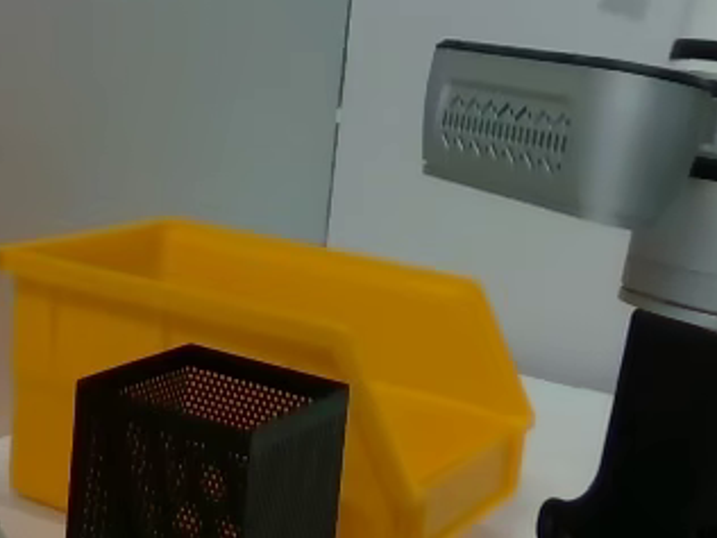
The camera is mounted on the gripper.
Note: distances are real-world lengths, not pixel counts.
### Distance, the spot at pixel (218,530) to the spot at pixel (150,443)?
36 millimetres

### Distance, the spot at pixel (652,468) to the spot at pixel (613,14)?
581 millimetres

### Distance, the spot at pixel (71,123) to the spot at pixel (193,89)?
124 millimetres

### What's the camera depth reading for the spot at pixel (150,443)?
461 millimetres

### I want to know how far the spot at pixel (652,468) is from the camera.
419 millimetres

